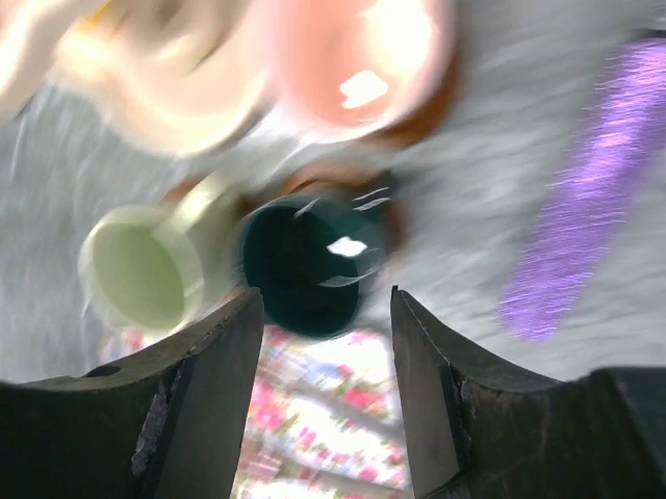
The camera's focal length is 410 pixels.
Tell me how far into the scene the spot at pixel x=169, y=359 sits, measured from the camera. Give it in cm. Approx. 8.4 centimetres
Depth estimate for the spot at pixel x=530, y=89, please. Give it in cm. Approx. 26.1 centimetres
Out of the spot at pixel x=306, y=347 and the spot at pixel x=284, y=233, which is closer in? The spot at pixel x=284, y=233
What's the camera's distance to the spot at pixel x=508, y=341? Give it in cm. Approx. 31.0 centimetres
Depth of the spot at pixel x=521, y=157 from the viewer? Give it in cm. Approx. 27.3 centimetres
Camera distance of the spot at pixel x=582, y=107? Give it in cm. Approx. 25.6 centimetres
